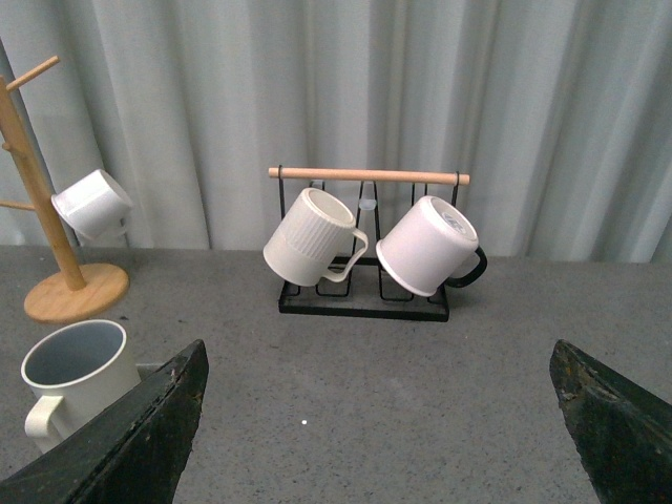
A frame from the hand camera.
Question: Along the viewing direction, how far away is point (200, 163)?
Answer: The camera is 0.653 m from point (200, 163).

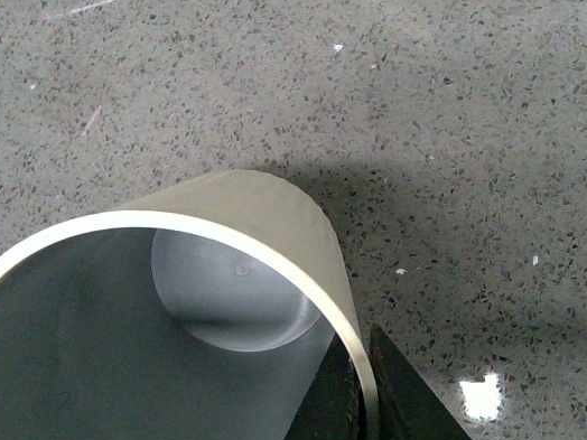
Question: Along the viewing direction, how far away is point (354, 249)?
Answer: The camera is 0.182 m from point (354, 249).

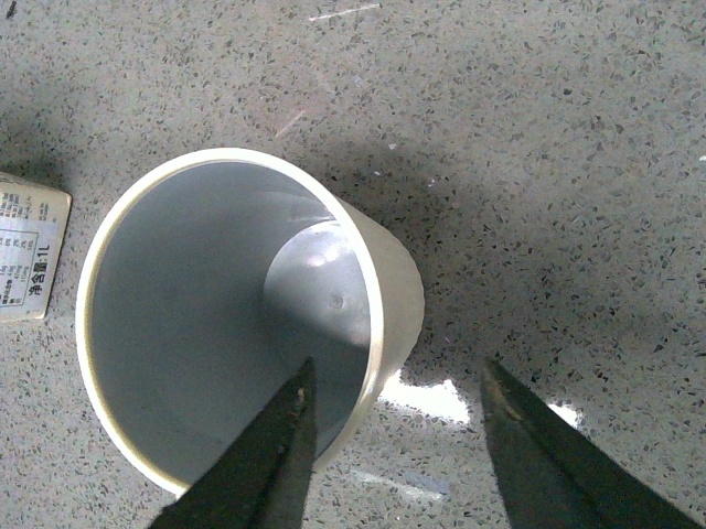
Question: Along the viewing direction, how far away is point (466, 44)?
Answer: The camera is 0.184 m from point (466, 44).

